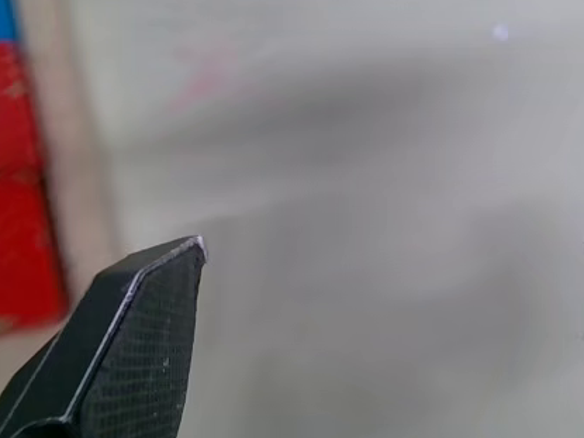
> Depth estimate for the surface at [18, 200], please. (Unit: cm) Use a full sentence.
The range from the camera to the surface at [18, 200] is 10.9 centimeters.
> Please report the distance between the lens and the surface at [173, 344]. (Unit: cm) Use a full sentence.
Relative to the camera, the surface at [173, 344] sits at a depth of 8.3 centimeters.
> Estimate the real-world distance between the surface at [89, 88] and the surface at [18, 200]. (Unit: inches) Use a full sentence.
The segment joining the surface at [89, 88] and the surface at [18, 200] has a length of 1.2 inches.
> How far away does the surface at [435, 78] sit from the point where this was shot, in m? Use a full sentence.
In this image, the depth of the surface at [435, 78] is roughly 0.147 meters.
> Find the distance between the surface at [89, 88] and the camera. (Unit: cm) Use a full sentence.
The distance between the lens and the surface at [89, 88] is 12.4 centimeters.
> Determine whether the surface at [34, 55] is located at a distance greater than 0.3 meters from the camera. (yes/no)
no
